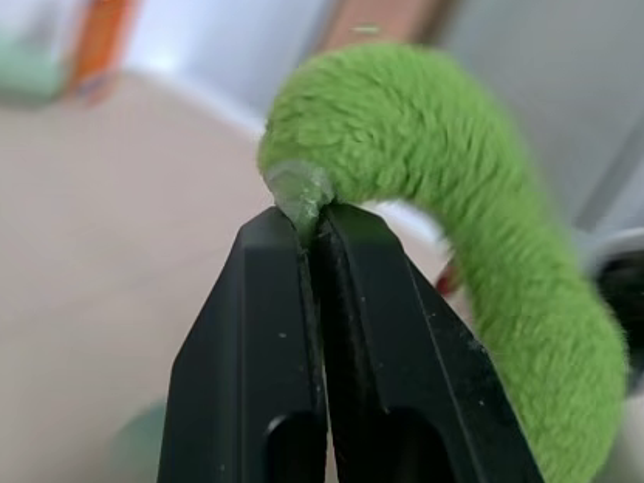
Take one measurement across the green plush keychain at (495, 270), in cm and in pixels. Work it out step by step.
Real size ≈ 7.9 cm
Opposite edges: (305, 67), (621, 404)
Apparent size = sqrt((621 - 305)^2 + (404 - 67)^2) = 462 px
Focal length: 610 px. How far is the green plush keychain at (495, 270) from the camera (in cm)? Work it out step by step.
Distance = focal length * real size / apparent size = 610 * 7.9 / 462 = 10.4 cm
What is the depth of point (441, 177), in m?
0.10
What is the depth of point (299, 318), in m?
0.07
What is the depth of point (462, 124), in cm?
10.1
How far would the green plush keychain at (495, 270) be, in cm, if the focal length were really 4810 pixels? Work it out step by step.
Distance = focal length * real size / apparent size = 4810 * 7.9 / 462 = 82.2 cm
